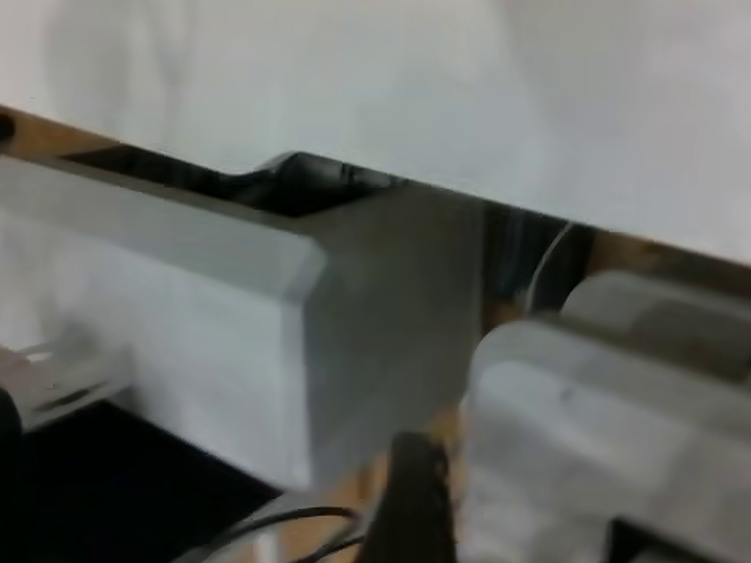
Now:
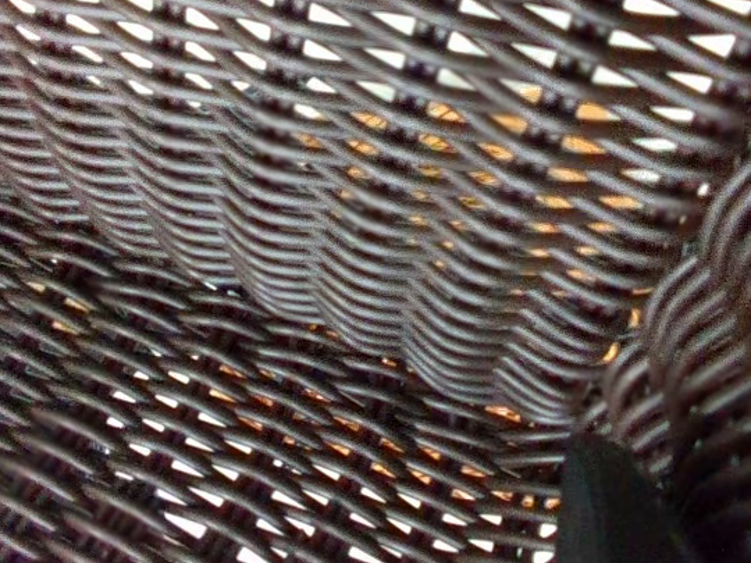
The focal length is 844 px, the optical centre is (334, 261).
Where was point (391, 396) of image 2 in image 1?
out of view
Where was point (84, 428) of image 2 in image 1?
out of view
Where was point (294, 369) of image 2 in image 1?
out of view
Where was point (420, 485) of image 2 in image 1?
out of view
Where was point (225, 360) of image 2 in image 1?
out of view
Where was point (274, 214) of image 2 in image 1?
out of view
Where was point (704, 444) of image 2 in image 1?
moved
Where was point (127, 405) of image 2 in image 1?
out of view
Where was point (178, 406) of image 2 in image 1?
out of view
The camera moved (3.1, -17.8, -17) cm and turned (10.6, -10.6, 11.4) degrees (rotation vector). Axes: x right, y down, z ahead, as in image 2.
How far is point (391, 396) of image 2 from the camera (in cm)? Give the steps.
Match in image 1: out of view, so can't triangulate
Depth: about 21.4 cm
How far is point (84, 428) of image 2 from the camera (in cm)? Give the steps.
Match in image 1: out of view, so can't triangulate
Depth: about 21.8 cm
